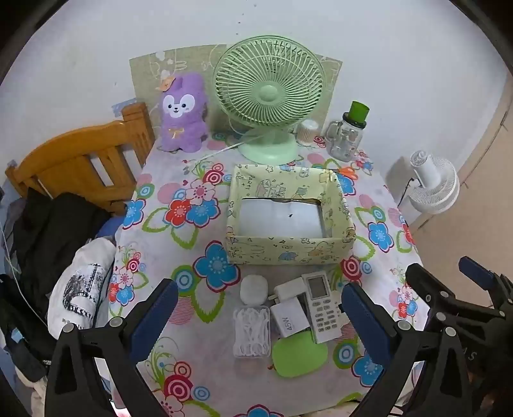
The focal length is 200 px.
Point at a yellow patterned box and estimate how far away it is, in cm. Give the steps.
Position in the image: (252, 181)
Edge pixels: (289, 264), (291, 167)
Apparent size = √((291 − 289)² + (264 − 167)²) = 97 px
True size ≈ 17.7 cm
Depth = focal length × true size / apparent size = 200 × 17.7 / 97 = 36.5 cm
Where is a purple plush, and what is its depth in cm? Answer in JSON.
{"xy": [182, 105], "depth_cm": 40.8}
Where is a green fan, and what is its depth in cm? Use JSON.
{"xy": [269, 81], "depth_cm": 27.7}
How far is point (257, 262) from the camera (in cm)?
33.1
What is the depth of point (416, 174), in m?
0.60
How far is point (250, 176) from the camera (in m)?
0.36
